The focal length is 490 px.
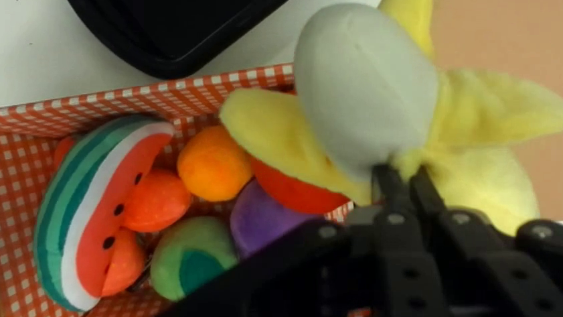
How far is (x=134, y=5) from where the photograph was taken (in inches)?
14.85

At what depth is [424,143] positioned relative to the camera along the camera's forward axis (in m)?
0.15

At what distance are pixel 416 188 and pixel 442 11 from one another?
256mm

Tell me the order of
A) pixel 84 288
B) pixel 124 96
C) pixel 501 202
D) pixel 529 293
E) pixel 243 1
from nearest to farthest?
pixel 529 293 < pixel 501 202 < pixel 124 96 < pixel 84 288 < pixel 243 1

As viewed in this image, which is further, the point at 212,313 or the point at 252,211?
the point at 252,211

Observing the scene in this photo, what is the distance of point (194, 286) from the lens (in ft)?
1.08

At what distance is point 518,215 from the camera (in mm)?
147

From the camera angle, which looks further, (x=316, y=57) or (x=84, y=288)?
(x=84, y=288)

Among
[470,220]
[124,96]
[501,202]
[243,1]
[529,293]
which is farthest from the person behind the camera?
[243,1]

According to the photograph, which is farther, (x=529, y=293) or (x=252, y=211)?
(x=252, y=211)

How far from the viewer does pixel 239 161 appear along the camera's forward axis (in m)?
0.35

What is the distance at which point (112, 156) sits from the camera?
310 mm

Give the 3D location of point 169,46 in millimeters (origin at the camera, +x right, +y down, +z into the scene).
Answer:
(-86, -87, 381)

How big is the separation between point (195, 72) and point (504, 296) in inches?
11.99

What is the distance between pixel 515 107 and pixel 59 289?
11.08 inches

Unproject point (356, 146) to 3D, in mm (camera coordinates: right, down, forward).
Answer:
(23, -4, 148)

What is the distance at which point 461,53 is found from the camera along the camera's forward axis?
363 millimetres

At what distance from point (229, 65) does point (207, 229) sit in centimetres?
12.7

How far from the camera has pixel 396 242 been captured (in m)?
0.12

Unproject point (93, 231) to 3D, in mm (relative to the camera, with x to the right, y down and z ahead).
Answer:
(-115, 44, 310)

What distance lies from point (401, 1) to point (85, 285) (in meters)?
0.26

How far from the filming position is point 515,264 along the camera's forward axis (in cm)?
10.0

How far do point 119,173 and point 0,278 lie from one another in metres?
0.10
